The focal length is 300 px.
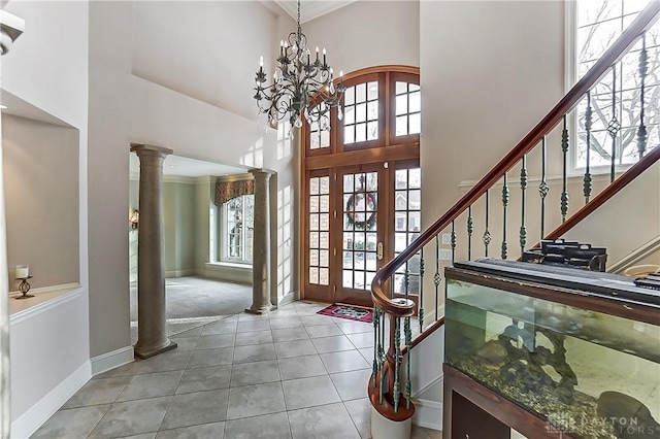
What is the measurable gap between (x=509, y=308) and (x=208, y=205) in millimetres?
7854

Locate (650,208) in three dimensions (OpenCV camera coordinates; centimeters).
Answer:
(241, -8, 222)

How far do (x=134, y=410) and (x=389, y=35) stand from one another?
225 inches

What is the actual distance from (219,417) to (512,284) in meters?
2.30

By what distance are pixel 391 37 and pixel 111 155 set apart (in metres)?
4.32

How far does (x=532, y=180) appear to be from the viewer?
294cm

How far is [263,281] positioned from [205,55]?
350cm

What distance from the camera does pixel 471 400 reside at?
147 cm

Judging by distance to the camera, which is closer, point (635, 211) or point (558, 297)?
point (558, 297)

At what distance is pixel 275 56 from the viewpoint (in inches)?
211

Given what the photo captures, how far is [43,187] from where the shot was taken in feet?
8.50

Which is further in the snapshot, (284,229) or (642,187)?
(284,229)

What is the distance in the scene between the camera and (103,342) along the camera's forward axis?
9.81ft

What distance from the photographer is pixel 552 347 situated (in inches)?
46.5

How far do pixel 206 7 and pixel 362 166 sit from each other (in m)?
3.28

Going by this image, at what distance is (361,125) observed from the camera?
5266mm

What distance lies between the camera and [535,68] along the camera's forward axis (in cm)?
302

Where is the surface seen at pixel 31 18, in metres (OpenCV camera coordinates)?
(-2.21, -1.49, 2.19)

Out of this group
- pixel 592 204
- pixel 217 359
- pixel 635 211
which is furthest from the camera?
pixel 217 359

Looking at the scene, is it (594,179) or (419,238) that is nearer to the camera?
(419,238)

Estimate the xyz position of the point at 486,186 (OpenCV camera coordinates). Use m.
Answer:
(1.06, -0.23, 2.01)

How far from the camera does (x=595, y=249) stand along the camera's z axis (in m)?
1.66

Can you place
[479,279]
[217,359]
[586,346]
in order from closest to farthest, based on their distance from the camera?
[586,346]
[479,279]
[217,359]
